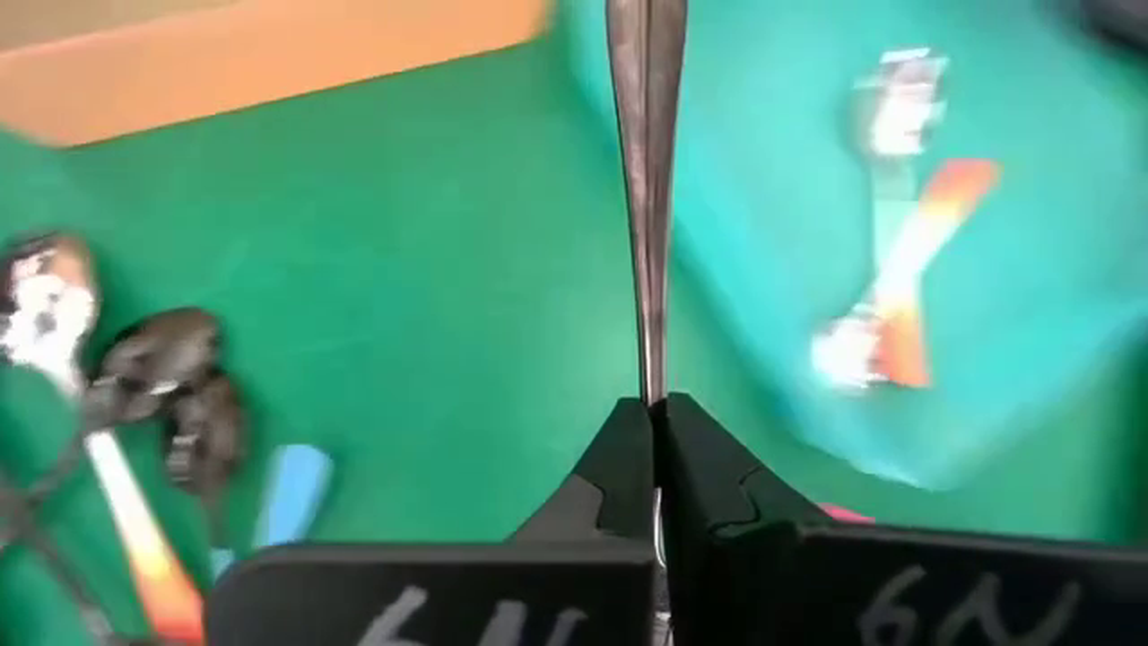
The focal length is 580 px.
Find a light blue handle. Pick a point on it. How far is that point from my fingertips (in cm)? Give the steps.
Where the fingertips would meet: at (637, 424), depth ≈ 10.9 cm
Light blue handle: at (300, 463), depth ≈ 23.2 cm
Ahead = object depth − fingertip depth = 23.2 − 10.9 = 12.3 cm
Right of the fingertips ≈ -12.4 cm
Down from the fingertips ≈ 3.7 cm
Total distance = √(ahead² + right² + down²) = √(12.3² + (-12.4)² + 3.7²) = 17.9 cm
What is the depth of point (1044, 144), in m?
0.322
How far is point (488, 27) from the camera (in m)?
0.261
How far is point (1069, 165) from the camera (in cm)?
32.2
